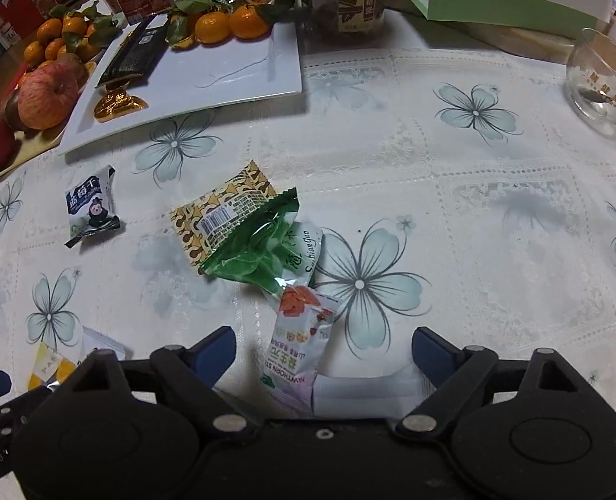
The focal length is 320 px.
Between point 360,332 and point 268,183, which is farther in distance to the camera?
point 268,183

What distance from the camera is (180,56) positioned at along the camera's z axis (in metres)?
0.285

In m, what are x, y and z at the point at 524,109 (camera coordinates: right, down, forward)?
(0.196, -0.130, 0.227)

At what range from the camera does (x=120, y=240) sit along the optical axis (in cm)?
21.6

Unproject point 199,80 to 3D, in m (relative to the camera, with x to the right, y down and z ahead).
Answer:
(-0.104, -0.160, 0.263)

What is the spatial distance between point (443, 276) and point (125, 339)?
0.214 metres

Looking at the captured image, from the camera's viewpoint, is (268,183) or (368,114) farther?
(368,114)

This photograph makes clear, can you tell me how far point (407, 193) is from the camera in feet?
0.680

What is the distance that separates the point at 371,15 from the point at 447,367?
0.976 feet

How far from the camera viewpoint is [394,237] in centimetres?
19.8

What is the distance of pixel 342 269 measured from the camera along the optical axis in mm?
194

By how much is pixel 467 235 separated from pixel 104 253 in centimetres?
26.3

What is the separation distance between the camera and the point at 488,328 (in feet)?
0.563

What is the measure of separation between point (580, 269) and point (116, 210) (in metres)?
0.360

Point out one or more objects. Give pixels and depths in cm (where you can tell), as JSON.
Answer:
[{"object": "glass bowl", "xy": [608, 81]}, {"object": "white hawthorn-strip packet", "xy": [297, 349], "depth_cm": 15.1}, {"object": "blueberry packet", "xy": [91, 211], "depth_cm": 20.3}, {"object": "gold patterned packet", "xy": [223, 211], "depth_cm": 19.4}, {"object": "plain white packet", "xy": [362, 394], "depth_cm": 15.0}, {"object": "green packet", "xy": [262, 245], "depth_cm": 17.2}]

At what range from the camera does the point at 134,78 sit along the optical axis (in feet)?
0.920

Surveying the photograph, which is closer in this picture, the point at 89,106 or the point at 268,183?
the point at 268,183

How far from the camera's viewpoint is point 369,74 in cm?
24.9
